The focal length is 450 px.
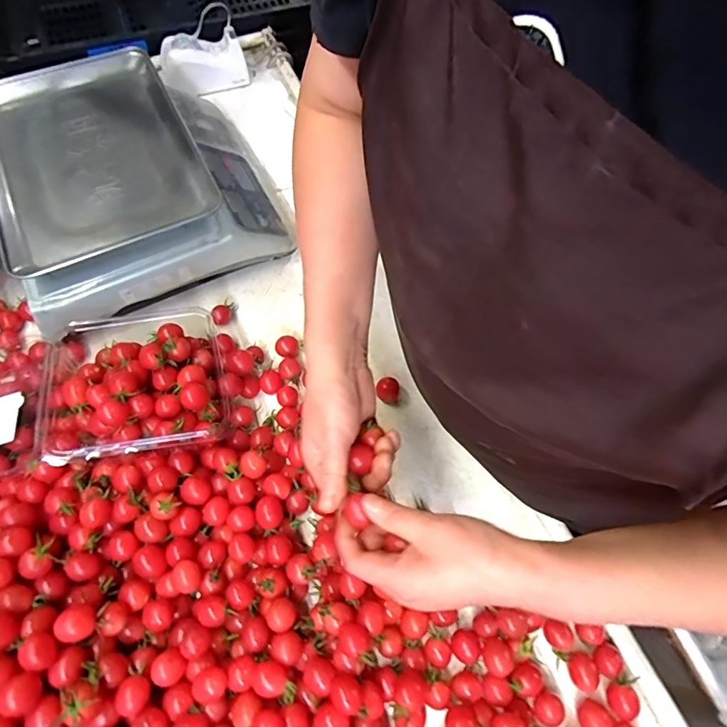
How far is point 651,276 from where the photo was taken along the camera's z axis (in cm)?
17.8

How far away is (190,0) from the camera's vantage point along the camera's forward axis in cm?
84.7

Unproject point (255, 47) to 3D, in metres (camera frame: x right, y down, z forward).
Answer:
(-0.199, -0.576, 0.831)

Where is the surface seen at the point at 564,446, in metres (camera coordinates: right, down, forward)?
(0.113, 0.048, 0.263)

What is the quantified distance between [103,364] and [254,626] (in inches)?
12.60

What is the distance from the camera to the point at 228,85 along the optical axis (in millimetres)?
776

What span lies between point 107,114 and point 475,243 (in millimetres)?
563

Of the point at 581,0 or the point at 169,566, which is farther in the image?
the point at 169,566

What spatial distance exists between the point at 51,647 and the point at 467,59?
50.5 centimetres

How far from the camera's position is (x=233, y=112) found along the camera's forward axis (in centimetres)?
79.5

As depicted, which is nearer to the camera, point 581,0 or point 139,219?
point 581,0

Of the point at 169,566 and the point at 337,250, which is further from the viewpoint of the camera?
the point at 169,566

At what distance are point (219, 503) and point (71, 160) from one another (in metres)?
0.446

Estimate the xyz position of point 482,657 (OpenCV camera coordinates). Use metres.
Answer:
(0.112, 0.279, 0.431)

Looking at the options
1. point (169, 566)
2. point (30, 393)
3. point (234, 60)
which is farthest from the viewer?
point (234, 60)

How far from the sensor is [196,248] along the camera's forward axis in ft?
1.758

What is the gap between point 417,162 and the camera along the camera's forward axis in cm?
26.3

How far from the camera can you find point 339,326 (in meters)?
0.384

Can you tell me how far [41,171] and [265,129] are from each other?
16.96 inches

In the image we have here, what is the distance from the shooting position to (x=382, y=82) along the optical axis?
0.875 feet

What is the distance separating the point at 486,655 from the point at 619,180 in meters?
0.429

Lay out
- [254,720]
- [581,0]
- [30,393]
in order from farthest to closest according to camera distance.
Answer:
[30,393] > [254,720] > [581,0]

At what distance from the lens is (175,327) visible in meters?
0.515
